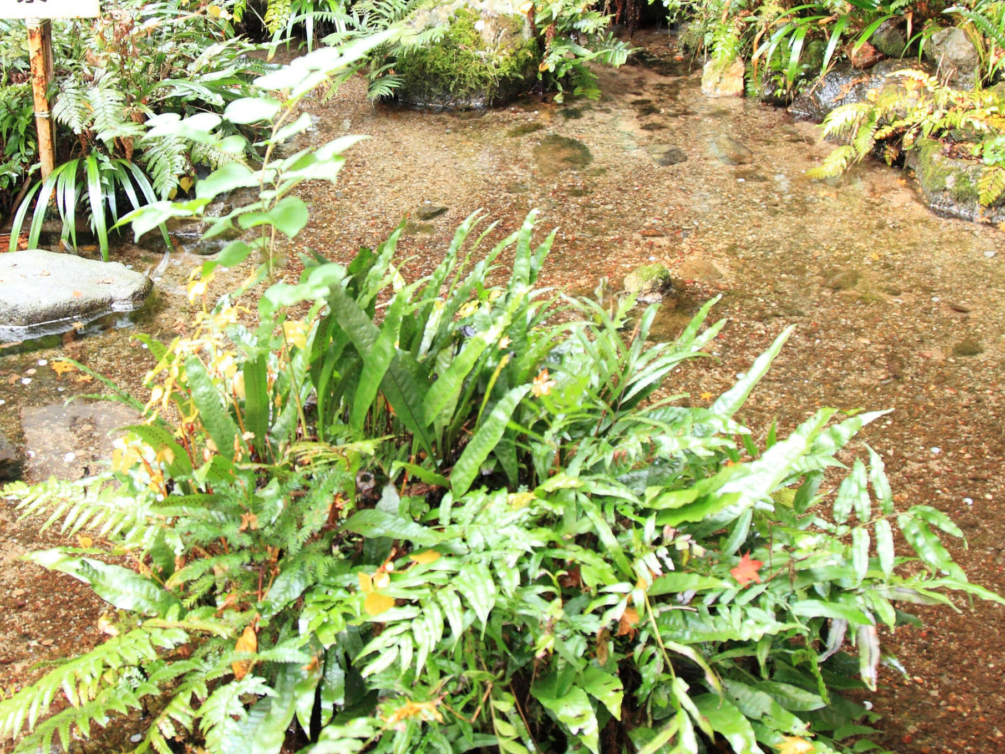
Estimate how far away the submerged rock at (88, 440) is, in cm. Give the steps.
Endpoints: (22, 420), (139, 420)
True size ~ 35.7 cm
Apparent size = 139 - 22 = 117 px
Focal length ~ 1190 px
Depth = focal length * true size / apparent size = 1190 * 35.7 / 117 = 363.1 cm
